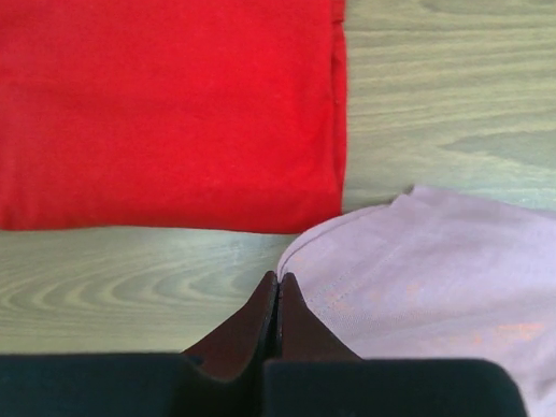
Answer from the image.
the spot at <408, 162> z distance from camera (centimeters): 26.6
the spot at <438, 327> camera range (centimeters): 24.7
estimated depth of the spot at <189, 287> (centimeters): 26.8
estimated depth of the spot at <156, 330> (centimeters): 26.7
the spot at <408, 162> distance from the spot at <120, 264> (centimeters): 19.4
the spot at <120, 264> depth (centimeters): 27.2
